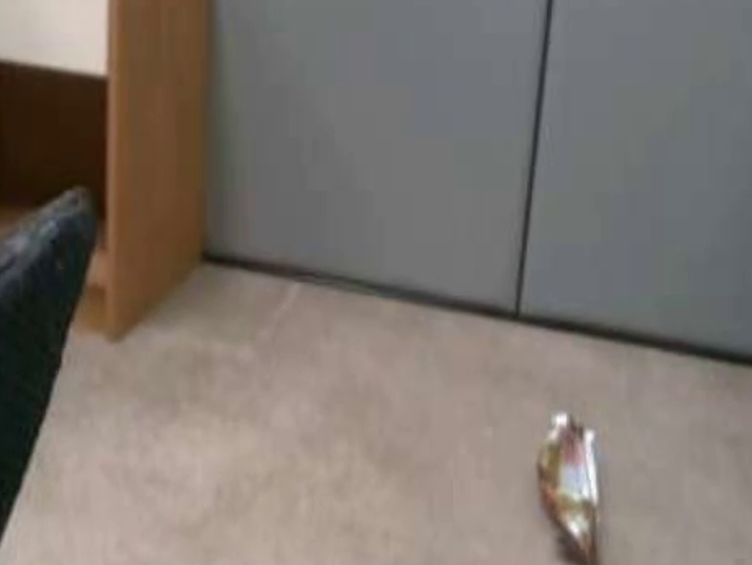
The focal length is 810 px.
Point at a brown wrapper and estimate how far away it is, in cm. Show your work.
Location: (570, 465)
Edge pixels: (541, 493), (599, 489)
Apparent size = √((599 − 541)² + (493 − 489)²) = 58 px
Actual size ≈ 6.4 cm
Distance = focal length × actual size ÷ apparent size = 810 × 6.4 ÷ 58 = 89.4 cm
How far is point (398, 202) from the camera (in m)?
1.380
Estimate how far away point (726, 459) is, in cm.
102.8
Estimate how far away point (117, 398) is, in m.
0.992
